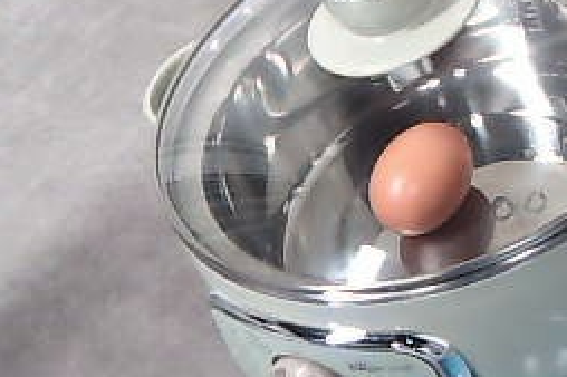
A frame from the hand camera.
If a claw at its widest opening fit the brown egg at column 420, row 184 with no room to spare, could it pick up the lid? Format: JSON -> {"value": "no"}
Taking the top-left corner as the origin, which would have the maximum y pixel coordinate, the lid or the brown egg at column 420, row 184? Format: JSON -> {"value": "the brown egg"}
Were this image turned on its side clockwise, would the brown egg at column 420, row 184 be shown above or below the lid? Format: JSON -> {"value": "above"}
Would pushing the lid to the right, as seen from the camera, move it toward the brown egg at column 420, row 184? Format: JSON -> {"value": "no"}
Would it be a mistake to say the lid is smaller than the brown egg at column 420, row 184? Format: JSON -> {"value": "yes"}
